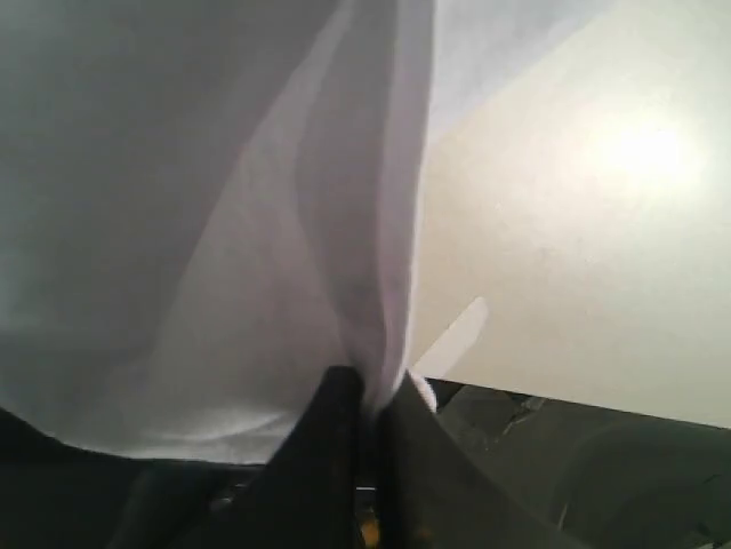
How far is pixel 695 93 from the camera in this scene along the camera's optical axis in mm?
183

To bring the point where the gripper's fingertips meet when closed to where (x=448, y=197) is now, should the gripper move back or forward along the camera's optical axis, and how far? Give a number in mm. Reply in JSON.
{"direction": "forward", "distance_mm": 55}

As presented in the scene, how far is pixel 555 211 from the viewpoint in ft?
0.64

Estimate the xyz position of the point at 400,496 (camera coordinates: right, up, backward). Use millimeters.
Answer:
(5, -31, -72)

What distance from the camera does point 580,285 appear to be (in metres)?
0.23

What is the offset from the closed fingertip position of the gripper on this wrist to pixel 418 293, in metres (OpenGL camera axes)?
(0.020, 0.016, -0.078)

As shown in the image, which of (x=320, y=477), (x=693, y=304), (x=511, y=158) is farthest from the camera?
(x=693, y=304)

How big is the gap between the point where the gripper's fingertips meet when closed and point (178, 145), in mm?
76

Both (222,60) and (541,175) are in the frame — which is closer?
(222,60)

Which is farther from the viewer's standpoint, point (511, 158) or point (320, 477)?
point (511, 158)

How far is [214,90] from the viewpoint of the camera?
136 millimetres

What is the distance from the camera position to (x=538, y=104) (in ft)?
0.54

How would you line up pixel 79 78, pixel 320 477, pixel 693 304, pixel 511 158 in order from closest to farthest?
pixel 320 477
pixel 79 78
pixel 511 158
pixel 693 304

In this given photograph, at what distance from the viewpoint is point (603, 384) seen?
0.28 metres

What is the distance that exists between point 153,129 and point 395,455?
0.10 meters

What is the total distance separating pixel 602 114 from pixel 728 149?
2.64 inches

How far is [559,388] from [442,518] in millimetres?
226

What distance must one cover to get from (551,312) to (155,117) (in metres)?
0.17

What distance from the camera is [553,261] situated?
214 millimetres

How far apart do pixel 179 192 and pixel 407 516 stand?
10.7 centimetres

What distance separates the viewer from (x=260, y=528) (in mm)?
63

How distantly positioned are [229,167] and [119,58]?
3.6 cm

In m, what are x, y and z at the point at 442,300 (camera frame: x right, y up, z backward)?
(0.029, -0.019, -0.206)

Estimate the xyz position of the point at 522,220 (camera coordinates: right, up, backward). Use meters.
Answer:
(0.055, 0.010, -0.194)

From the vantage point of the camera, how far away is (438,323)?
212 millimetres

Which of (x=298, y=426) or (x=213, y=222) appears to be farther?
(x=213, y=222)

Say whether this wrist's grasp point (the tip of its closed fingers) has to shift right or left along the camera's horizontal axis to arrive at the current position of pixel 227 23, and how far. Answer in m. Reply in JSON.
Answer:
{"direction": "left", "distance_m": 0.030}
